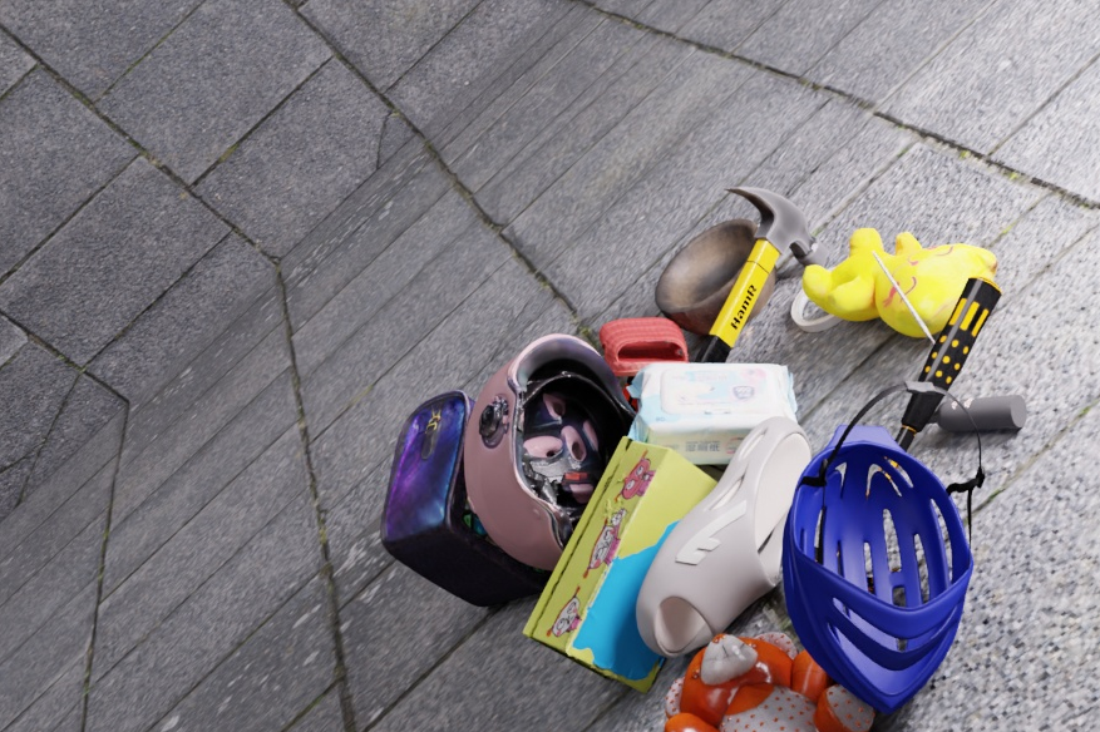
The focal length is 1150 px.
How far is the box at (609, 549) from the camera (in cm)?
112.6
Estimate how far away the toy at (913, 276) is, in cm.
121.0
